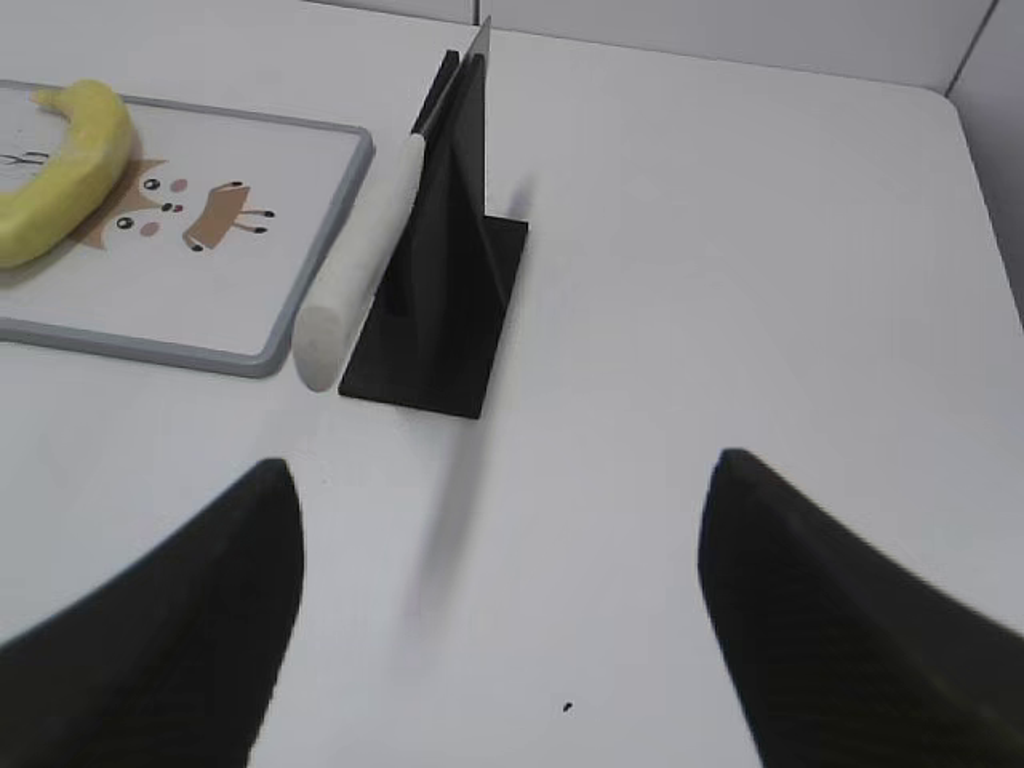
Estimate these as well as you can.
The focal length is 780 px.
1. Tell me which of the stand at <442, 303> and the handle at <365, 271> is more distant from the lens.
the stand
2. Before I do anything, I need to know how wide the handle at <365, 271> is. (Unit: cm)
2.1 centimetres
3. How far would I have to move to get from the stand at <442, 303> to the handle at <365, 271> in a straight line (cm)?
13.9 centimetres
